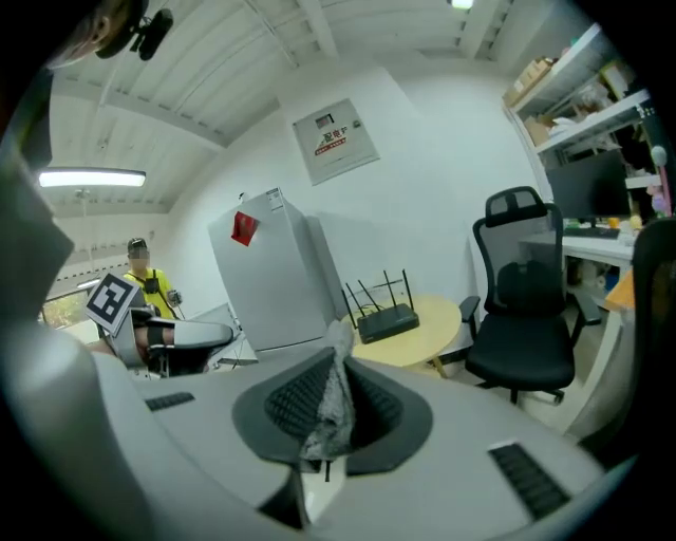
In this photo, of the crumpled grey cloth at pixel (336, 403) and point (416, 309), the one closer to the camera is the crumpled grey cloth at pixel (336, 403).
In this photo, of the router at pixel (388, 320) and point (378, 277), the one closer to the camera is the router at pixel (388, 320).
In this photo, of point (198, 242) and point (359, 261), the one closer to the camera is point (359, 261).
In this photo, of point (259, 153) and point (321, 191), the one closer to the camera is point (321, 191).
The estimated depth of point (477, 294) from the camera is 90.4 centimetres.
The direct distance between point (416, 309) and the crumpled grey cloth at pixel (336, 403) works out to 76.8 centimetres.
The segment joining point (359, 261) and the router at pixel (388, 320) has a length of 50.0 centimetres.
